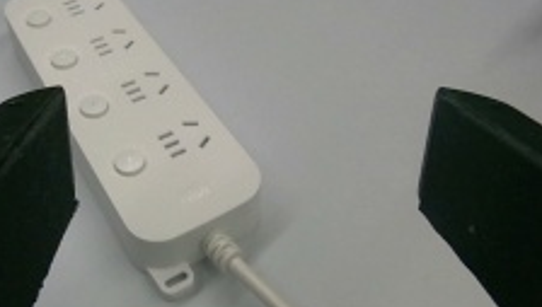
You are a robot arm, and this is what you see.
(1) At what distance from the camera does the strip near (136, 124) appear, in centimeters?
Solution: 25.7 centimeters
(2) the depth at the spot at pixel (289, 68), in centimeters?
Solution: 33.9 centimeters
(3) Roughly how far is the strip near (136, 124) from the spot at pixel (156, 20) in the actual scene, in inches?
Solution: 5.1 inches
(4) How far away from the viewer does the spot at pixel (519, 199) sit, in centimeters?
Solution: 8.6 centimeters
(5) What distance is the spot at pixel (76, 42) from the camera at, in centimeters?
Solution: 29.2 centimeters
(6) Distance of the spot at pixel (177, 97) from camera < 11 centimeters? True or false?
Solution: false
